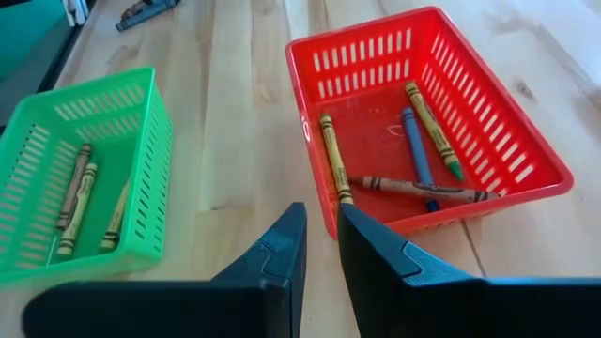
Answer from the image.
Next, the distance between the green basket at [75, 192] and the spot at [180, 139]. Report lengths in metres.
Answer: Roughly 0.092 m in a straight line.
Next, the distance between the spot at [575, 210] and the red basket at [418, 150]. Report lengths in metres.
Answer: Roughly 0.096 m in a straight line.
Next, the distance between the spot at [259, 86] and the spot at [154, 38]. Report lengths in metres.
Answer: Roughly 0.174 m in a straight line.
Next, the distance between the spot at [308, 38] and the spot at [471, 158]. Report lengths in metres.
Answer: Roughly 0.138 m in a straight line.
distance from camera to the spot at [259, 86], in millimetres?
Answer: The camera is 285 mm from the spot at [259, 86].
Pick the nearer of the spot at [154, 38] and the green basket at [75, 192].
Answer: The green basket at [75, 192] sits closer.
